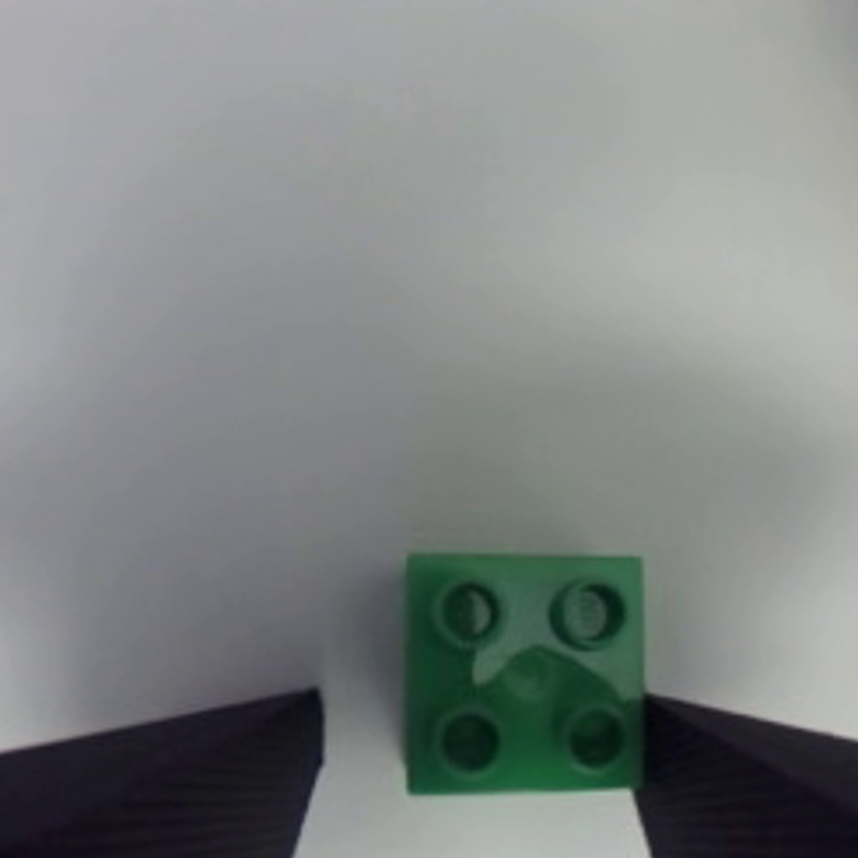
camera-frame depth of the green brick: 102 millimeters
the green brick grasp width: 32 millimeters
